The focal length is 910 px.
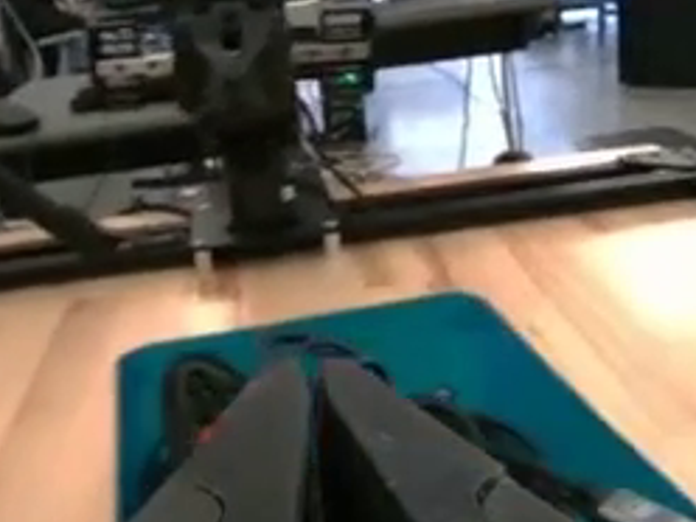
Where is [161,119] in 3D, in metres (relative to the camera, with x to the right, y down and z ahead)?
(-0.226, -0.171, 1.075)

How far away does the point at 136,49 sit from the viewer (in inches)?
22.68

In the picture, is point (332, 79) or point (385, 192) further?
point (385, 192)

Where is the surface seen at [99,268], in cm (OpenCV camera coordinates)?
(-21.3, 0.6, 76.0)

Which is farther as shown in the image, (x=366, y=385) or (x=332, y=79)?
(x=332, y=79)

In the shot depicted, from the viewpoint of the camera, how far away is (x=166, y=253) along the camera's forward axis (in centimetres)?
76.3

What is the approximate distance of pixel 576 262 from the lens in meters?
0.685

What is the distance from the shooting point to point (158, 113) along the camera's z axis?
3.554ft

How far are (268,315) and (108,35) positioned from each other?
22.2 centimetres

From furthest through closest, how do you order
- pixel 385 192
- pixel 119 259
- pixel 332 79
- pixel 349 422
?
pixel 385 192, pixel 119 259, pixel 332 79, pixel 349 422

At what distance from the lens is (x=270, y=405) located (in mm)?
90

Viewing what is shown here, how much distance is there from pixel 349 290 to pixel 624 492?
39.7 cm

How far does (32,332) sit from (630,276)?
42.9 centimetres

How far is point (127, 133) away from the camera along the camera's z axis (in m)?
1.069

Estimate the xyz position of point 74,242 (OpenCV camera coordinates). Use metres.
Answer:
(-0.232, -0.015, 0.748)

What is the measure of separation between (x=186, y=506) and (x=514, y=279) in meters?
0.613

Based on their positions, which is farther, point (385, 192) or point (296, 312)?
point (385, 192)

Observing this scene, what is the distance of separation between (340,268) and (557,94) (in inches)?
192.23

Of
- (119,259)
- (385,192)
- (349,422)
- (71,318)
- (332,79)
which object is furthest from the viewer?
(385,192)

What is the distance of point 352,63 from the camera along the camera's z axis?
1.956 ft

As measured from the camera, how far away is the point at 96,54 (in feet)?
1.881

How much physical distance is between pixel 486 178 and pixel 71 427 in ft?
1.546

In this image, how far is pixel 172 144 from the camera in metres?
1.077
